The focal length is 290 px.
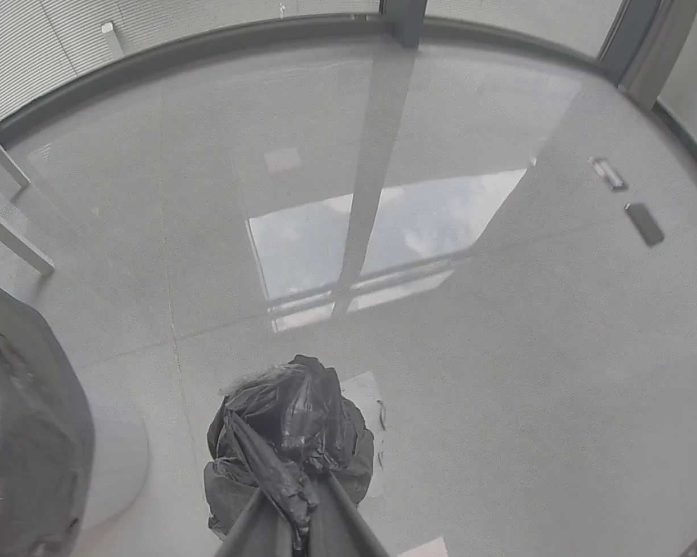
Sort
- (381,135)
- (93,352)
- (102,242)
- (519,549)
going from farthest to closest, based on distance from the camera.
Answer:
(381,135) > (102,242) > (93,352) > (519,549)

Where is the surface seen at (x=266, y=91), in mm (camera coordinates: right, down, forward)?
(-188, -476, 665)

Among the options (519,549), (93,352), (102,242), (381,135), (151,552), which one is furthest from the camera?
(381,135)

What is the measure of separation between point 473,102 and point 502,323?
642mm

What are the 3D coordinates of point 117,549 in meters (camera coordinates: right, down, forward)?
(-0.269, 0.328, 0.194)

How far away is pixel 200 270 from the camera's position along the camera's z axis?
1.324 ft

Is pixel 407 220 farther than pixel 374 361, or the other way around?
pixel 407 220

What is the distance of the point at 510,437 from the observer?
334 millimetres

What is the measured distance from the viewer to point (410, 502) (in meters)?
0.282

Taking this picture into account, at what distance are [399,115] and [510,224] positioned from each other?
34.9 centimetres

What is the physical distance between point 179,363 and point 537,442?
0.494 m

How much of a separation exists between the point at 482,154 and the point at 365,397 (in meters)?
0.565

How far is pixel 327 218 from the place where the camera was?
472 mm

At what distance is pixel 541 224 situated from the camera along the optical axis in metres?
0.532

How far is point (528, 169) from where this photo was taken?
2.017 feet

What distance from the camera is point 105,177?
1.598ft

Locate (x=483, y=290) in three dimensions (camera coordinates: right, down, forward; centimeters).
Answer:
(20.6, 1.5, 43.9)

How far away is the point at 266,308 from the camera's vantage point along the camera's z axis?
385mm

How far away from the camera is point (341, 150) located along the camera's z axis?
0.564m

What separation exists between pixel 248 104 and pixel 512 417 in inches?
31.42

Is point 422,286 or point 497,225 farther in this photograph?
point 497,225

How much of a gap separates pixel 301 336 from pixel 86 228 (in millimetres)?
464

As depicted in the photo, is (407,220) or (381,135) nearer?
(407,220)
